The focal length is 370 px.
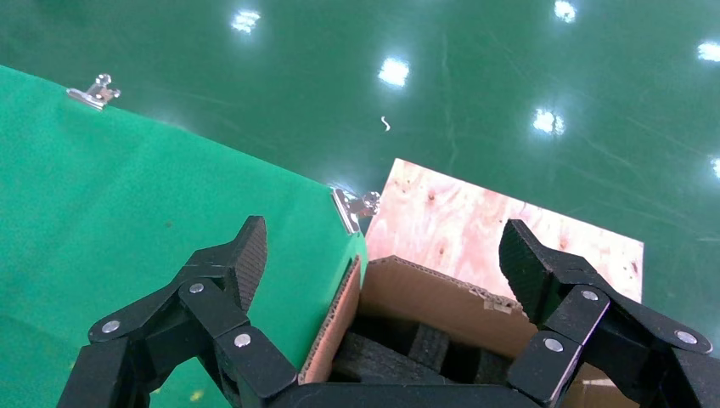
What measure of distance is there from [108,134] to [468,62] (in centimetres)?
60.3

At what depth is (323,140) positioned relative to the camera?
0.582m

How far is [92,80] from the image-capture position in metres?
0.613

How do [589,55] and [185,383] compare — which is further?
[589,55]

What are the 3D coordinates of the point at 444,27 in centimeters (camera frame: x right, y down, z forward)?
(14.9, -32.9, 67.1)

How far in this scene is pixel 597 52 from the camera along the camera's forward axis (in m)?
0.658

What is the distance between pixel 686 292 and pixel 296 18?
751 mm

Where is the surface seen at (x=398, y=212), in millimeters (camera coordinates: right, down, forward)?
(52, 6, 537)

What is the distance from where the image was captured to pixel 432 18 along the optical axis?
679 mm

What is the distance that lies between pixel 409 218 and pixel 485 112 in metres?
0.230

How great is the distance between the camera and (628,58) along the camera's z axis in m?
0.653

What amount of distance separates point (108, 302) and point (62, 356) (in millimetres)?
77

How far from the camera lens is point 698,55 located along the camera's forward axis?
2.154 feet

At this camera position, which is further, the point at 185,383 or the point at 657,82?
the point at 657,82

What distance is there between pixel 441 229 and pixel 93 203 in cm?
50.4

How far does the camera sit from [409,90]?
0.620 metres

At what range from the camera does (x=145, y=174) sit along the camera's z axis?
0.551 metres

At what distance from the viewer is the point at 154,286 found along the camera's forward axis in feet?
1.612

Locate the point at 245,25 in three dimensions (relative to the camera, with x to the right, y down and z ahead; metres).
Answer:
(-0.210, -0.329, 0.662)

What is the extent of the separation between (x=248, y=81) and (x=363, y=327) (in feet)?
1.438
